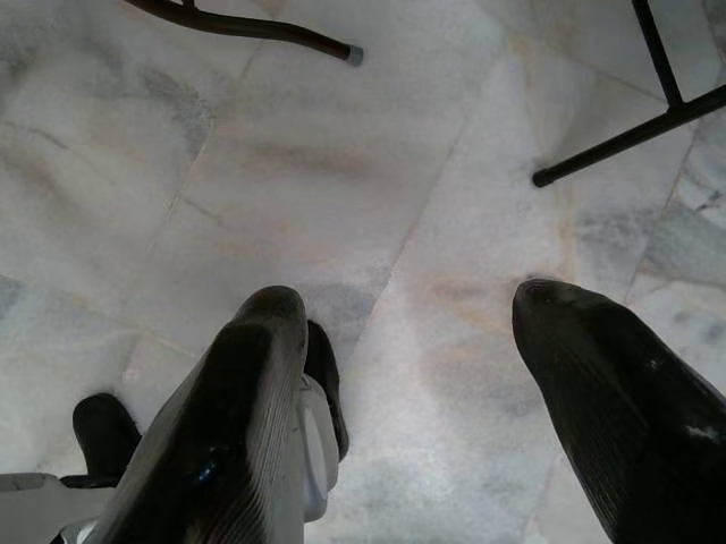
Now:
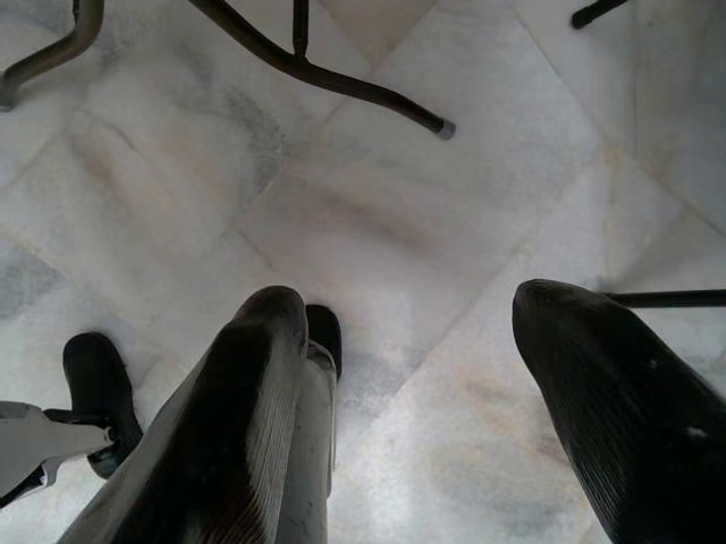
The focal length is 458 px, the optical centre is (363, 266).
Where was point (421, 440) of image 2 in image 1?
[405, 351]
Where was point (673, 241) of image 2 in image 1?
[595, 108]
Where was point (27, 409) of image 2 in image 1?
moved
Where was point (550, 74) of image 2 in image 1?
out of view
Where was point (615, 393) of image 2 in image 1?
on the gripper
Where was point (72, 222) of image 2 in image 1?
[22, 231]
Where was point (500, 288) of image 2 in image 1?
[444, 190]
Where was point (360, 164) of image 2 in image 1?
[283, 109]
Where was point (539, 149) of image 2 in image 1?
[448, 53]
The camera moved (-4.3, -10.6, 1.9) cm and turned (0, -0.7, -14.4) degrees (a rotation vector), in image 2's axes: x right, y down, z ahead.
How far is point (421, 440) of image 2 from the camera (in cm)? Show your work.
In image 1: (405, 351)
Lens distortion: small
Without the rotation = (405, 351) rotated by (0, 0.7, 14.4) degrees = (388, 360)
Shift in y = 360 - 440 = -80 px
Pixels from centre = 360 - 266 = 94 px
Depth = (focal length * move down - pixels from centre * move ahead) / shift = (458 * (-10.6) - 94 * 1.9) / (-80) = (-4854.8 - 178.6) / (-80) = -5033.4 / (-80) = 62.9 cm
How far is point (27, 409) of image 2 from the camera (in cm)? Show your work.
In image 1: it moved, so can't triangulate
Depth by eye: about 43.3 cm
